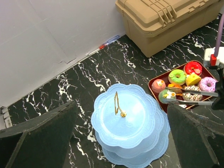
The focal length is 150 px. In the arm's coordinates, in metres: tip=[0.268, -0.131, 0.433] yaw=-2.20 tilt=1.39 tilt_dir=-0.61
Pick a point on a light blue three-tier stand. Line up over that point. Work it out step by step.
Light blue three-tier stand: pixel (126, 116)
Where the gripper would land: (134, 140)
Gap right in the picture: about -0.017 m
Gap up in the picture: about 0.057 m
Picture right, in the arm's axes = (cos(yaw), sin(yaw)) = (cos(-2.20), sin(-2.20)) = (-0.589, -0.808)
Picture up, in the arm's axes = (-sin(yaw), cos(yaw)) = (0.808, -0.589)
Move = gap right * picture right + gap up * picture up = -0.017 * (-0.589, -0.808) + 0.057 * (0.808, -0.589) = (0.056, -0.020) m
New position = tip + move = (0.268, -0.131) + (0.056, -0.020) = (0.324, -0.151) m
Length of the move = sqrt(0.056^2 + (-0.020)^2) = 0.059 m
Already lined up (within 0.02 m)? 0.059 >= 0.02, so no
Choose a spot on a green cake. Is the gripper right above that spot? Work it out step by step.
Green cake: pixel (166, 95)
Where the gripper would land: (134, 140)
Gap right in the picture: about 0.109 m
Gap up in the picture: about 0.166 m
Picture right, in the arm's axes = (cos(yaw), sin(yaw)) = (cos(-2.20), sin(-2.20)) = (-0.589, -0.808)
Picture up, in the arm's axes = (-sin(yaw), cos(yaw)) = (0.808, -0.589)
Move = gap right * picture right + gap up * picture up = 0.109 * (-0.589, -0.808) + 0.166 * (0.808, -0.589) = (0.070, -0.186) m
New position = tip + move = (0.268, -0.131) + (0.070, -0.186) = (0.338, -0.317) m
Length of the move = sqrt(0.070^2 + (-0.186)^2) = 0.199 m
Lined up (within 0.02 m)? 0.199 >= 0.02, so no
